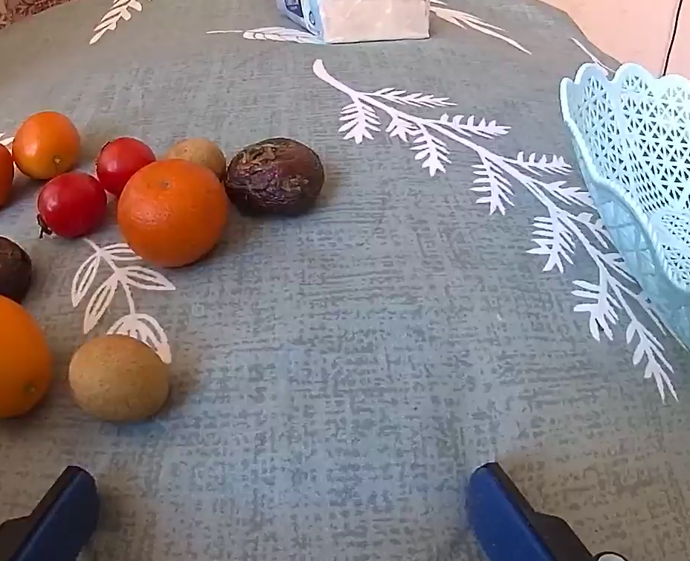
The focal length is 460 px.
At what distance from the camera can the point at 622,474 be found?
0.109 metres

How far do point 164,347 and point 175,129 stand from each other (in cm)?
14.3

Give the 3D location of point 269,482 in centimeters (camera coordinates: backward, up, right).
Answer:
(-10.5, -5.0, -1.8)

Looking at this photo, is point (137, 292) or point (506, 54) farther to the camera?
point (506, 54)

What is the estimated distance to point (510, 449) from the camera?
115 millimetres

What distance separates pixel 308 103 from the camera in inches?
9.61

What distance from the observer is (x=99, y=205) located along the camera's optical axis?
0.166 m

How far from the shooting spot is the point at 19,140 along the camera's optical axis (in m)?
0.183

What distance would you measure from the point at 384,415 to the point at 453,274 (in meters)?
0.060

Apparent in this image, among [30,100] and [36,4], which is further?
[36,4]

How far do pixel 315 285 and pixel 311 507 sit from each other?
7.3 cm

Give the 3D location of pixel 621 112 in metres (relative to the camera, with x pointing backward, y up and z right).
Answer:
(-0.198, 0.092, 0.148)

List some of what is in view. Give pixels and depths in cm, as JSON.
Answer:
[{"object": "tissue box", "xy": [352, 7], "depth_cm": 29.8}, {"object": "tan round fruit", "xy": [119, 376], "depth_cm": 10.4}]

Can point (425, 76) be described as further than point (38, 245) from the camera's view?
Yes

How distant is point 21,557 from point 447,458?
0.102 m

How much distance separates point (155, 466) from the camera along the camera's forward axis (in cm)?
10.5

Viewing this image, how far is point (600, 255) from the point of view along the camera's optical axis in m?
0.174

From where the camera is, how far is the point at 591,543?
0.312 ft
